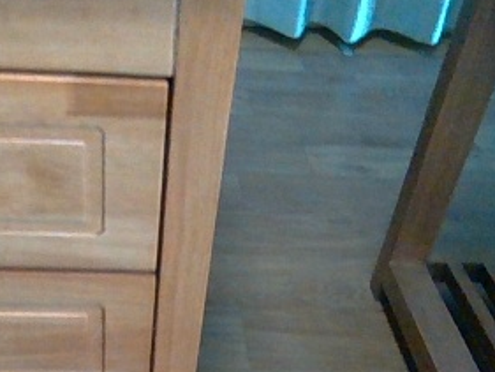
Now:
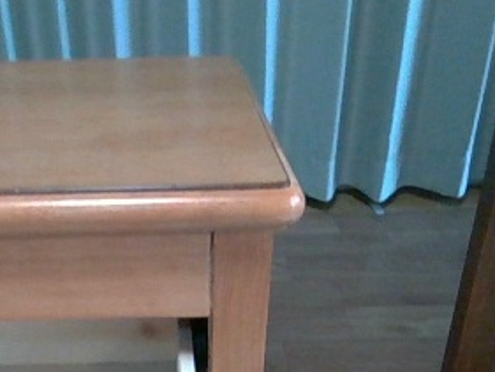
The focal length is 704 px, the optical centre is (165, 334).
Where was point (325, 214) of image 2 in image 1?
[291, 52]
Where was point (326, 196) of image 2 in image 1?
[295, 32]
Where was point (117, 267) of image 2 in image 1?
[72, 4]
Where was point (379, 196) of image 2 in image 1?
[350, 36]
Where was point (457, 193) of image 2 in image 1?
[429, 39]
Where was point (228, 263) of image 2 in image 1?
[196, 9]
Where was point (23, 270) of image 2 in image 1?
out of view
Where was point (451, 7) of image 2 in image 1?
out of view
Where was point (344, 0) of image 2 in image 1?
out of view
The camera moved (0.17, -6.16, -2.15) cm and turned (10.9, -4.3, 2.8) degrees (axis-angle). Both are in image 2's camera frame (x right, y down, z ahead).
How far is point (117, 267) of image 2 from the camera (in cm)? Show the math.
Match in image 1: (72, 4)
Lens distortion: small
Without the rotation = (72, 4) rotated by (-10.9, 4.3, -2.8) degrees = (118, 161)
Disparity in y = 161 - 267 = -106 px
Pixels from centre = 161 - 334 = -173 px
Depth = (focal length * move down - pixels from centre * move ahead) / disparity = (704 * (-6.16) - (-173) * (-2.15)) / (-106) = (-4336.64 - 371.95) / (-106) = -4708.59 / (-106) = 44.4 cm
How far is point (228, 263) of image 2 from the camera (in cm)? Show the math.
Match in image 1: (196, 9)
Lens distortion: small
Without the rotation = (196, 9) rotated by (-10.9, 4.3, -2.8) degrees = (234, 157)
Disparity in y = 157 - 263 = -106 px
Pixels from centre = 157 - 334 = -177 px
Depth = (focal length * move down - pixels from centre * move ahead) / disparity = (704 * (-6.16) - (-177) * (-2.15)) / (-106) = (-4336.64 - 380.55) / (-106) = -4717.19 / (-106) = 44.5 cm
